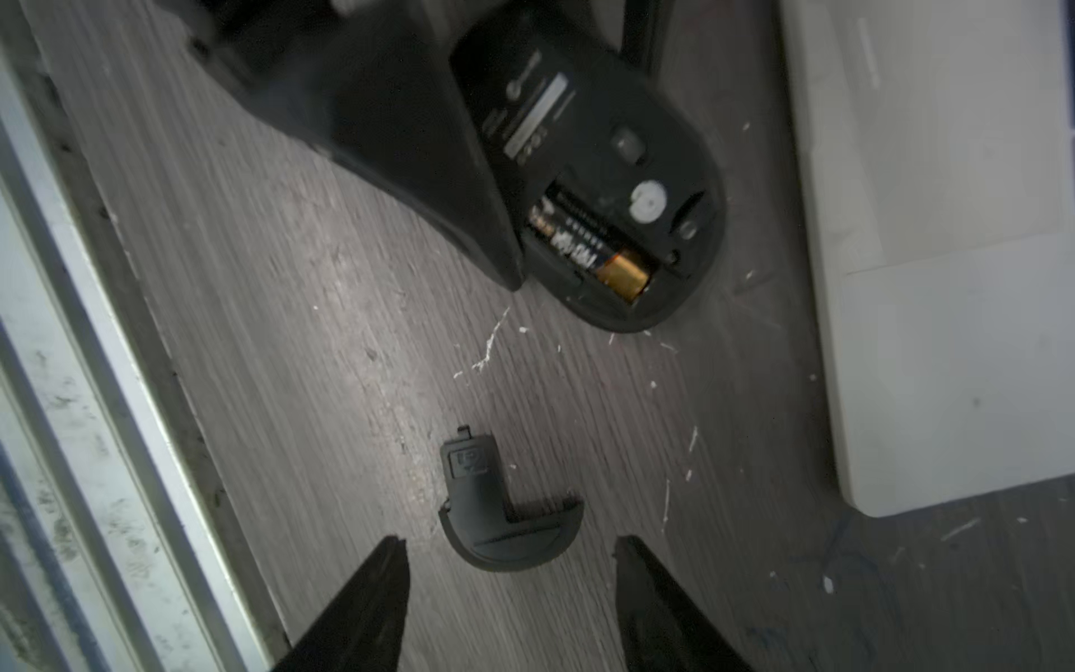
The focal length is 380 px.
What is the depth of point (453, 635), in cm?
15.1
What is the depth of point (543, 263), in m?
0.114
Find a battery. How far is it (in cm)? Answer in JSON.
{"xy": [557, 220], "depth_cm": 11.2}
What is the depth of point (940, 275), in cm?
13.9
